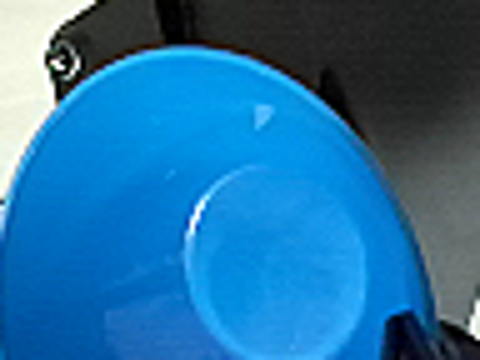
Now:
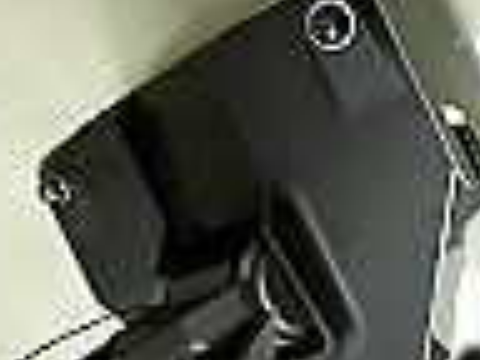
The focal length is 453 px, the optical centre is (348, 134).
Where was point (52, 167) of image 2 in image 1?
[66, 37]
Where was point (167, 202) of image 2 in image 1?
hidden
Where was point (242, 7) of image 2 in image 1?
out of view
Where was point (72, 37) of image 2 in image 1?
out of view
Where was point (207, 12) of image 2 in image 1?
out of view
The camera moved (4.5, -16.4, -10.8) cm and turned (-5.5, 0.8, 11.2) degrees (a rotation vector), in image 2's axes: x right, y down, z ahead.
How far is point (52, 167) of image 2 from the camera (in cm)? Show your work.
Same point in image 1: (66, 37)
Lens distortion: small
Corrected for the turn = (66, 37) rotated by (5.5, -0.8, -11.2) degrees = (33, 49)
Disparity in y = 49 − 167 = -118 px
Pixels from centre = 49 − 134 = -85 px
Depth = (focal length × move down − pixels from centre × move ahead) / disparity = (453 × (-16.4) − (-85) × (-10.8)) / (-118) = (-7429.2 − 918) / (-118) = -8347.2 / (-118) = 70.7 cm
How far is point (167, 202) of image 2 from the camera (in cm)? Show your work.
Same point in image 1: hidden, so can't triangulate
Depth by eye ≈ 65.9 cm
